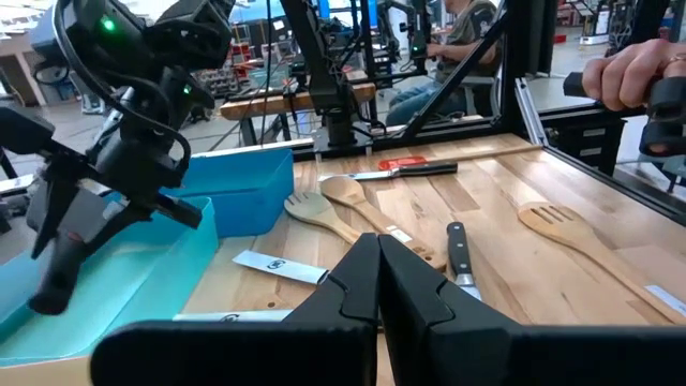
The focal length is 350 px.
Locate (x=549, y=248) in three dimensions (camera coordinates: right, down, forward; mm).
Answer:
(221, 57, 374)

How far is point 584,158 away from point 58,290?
36.50 inches

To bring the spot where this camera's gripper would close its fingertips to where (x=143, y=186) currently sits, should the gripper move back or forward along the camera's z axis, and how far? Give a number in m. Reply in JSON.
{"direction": "forward", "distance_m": 0.185}

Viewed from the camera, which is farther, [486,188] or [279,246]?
[486,188]

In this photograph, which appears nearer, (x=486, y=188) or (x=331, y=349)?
(x=331, y=349)

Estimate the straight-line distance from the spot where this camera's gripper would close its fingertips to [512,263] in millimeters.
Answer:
303

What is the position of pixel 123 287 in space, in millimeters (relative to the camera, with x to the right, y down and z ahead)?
(-264, 109, 410)

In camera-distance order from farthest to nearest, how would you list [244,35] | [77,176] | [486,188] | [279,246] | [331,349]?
[244,35], [486,188], [279,246], [77,176], [331,349]

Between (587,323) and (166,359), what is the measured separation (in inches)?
13.17

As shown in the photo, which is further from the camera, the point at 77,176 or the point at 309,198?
the point at 309,198

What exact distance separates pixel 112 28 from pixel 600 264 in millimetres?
489

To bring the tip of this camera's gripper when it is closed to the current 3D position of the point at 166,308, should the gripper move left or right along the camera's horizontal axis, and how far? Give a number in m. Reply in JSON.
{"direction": "left", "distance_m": 0.176}

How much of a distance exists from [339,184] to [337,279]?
1.695 ft

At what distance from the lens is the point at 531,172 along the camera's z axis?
56.1 cm

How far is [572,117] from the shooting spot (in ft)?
2.436

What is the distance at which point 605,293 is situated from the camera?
30.5cm

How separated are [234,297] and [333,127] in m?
0.477

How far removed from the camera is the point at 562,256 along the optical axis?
357 millimetres

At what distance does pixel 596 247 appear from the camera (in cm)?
36.0

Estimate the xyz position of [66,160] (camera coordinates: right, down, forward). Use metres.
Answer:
(-0.233, -0.030, 0.287)

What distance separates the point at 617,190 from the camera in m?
0.469

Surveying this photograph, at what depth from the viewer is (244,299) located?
0.356 m

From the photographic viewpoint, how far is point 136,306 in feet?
0.910

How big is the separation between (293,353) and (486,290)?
0.333 metres

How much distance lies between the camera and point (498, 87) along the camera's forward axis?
735mm

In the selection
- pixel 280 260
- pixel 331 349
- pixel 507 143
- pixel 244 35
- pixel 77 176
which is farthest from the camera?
pixel 244 35

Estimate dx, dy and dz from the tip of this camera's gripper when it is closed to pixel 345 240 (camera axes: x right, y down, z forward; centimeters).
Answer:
(-1.0, 3.7, 32.9)
